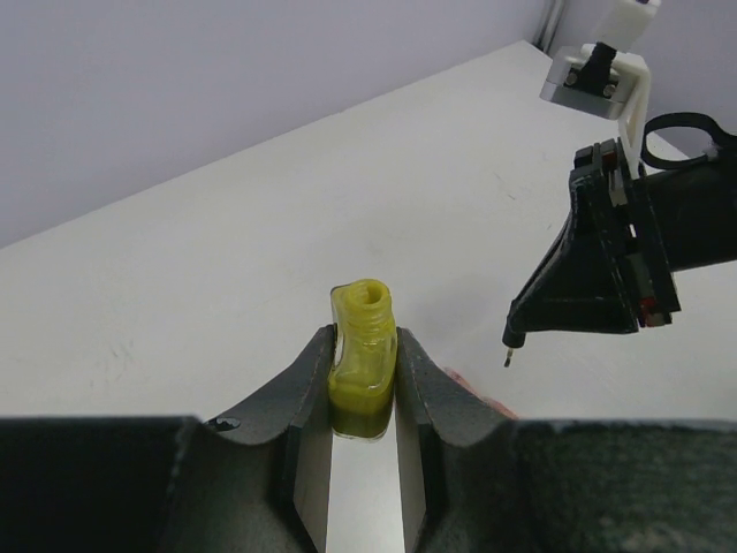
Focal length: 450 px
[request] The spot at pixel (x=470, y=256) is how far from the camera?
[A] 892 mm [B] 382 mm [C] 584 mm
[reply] [C] 584 mm
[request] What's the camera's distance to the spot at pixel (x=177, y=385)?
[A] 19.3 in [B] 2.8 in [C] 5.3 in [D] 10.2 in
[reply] [A] 19.3 in
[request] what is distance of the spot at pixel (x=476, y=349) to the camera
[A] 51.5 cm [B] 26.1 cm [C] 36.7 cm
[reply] [A] 51.5 cm
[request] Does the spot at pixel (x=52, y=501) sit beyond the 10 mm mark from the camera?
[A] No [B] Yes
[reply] [B] Yes
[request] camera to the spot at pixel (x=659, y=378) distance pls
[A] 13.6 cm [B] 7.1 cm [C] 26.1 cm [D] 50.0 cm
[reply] [D] 50.0 cm
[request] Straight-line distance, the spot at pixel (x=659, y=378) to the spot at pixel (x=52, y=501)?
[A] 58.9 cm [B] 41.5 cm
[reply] [A] 58.9 cm
